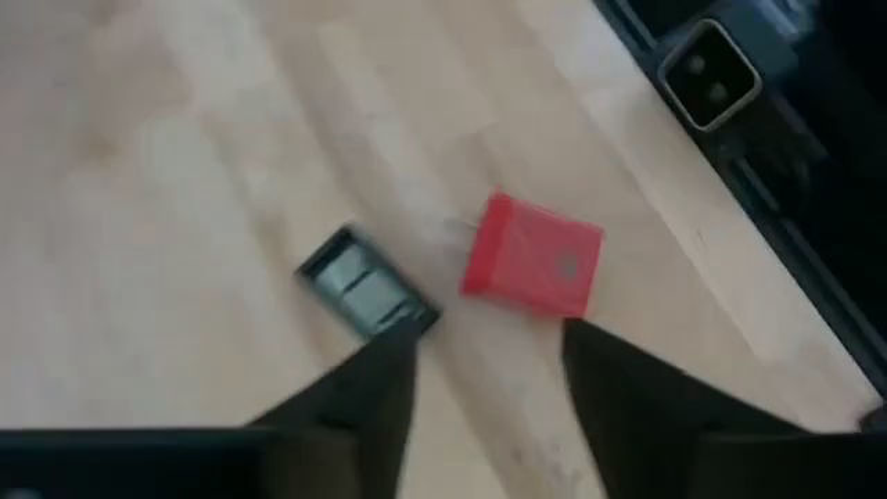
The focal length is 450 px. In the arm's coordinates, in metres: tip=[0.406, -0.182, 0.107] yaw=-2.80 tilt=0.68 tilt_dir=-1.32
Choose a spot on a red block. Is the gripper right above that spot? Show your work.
Red block: at (537, 248)
Going straight down, the gripper lands at: (452, 369)
Error right in the picture ≈ 0.038 m
Error up in the picture ≈ 0.053 m
Picture right, in the arm's axes = (cos(yaw), sin(yaw)) = (cos(-2.80), sin(-2.80)) = (-0.942, -0.335)
Picture up, in the arm's axes = (-sin(yaw), cos(yaw)) = (0.335, -0.942)
Move = error right × picture right + error up × picture up = 0.038 × (-0.942, -0.335) + 0.053 × (0.335, -0.942) = (-0.018, -0.063) m
Goal = tip + move = (0.406, -0.182) + (-0.018, -0.063) = (0.388, -0.245) m
Distance to move = √((-0.018)² + (-0.063)²) = 0.066 m
Lined up (within 0.02 m)? 0.066 ≥ 0.02, so no
